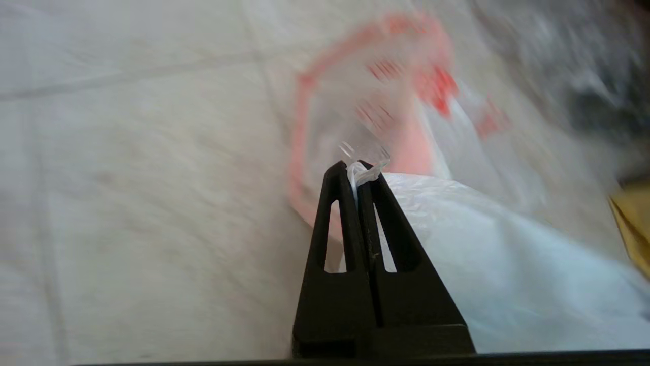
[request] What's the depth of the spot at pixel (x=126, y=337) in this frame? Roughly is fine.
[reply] It's 0.40 m away.
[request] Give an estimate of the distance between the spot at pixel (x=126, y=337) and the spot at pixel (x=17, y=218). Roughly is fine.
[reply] roughly 0.20 m
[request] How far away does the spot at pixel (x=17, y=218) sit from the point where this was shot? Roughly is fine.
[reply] Somewhere near 0.41 m.
